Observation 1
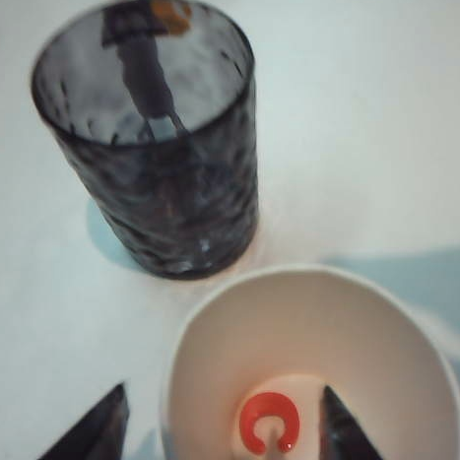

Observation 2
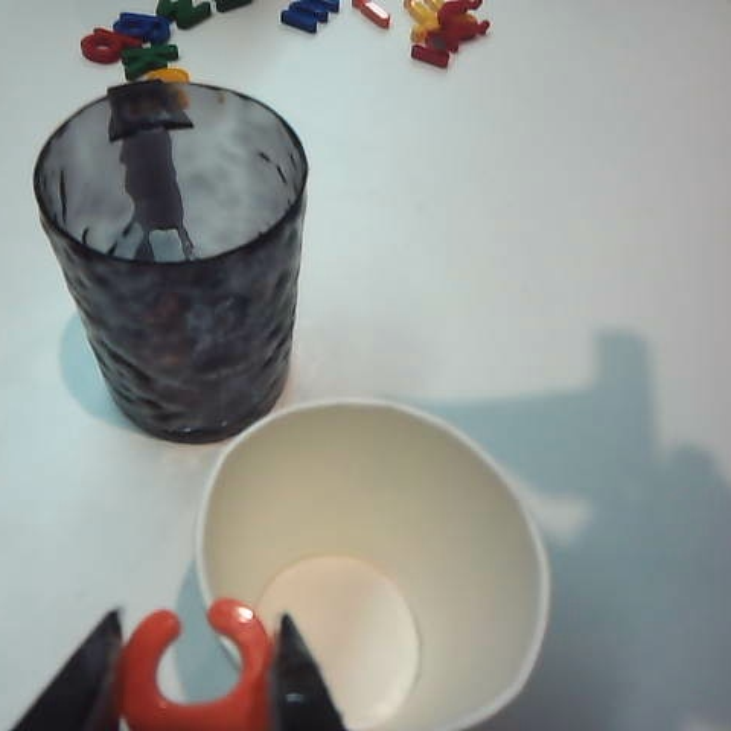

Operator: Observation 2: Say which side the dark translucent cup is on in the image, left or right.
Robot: left
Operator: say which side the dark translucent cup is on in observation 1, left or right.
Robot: left
